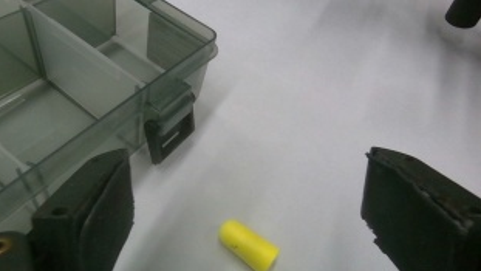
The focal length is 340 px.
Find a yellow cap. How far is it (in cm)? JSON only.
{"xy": [251, 245], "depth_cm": 13.0}
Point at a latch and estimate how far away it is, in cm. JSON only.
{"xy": [169, 127], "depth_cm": 13.8}
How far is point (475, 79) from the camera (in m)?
0.259
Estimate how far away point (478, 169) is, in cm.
20.1
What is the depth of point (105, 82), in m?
0.134
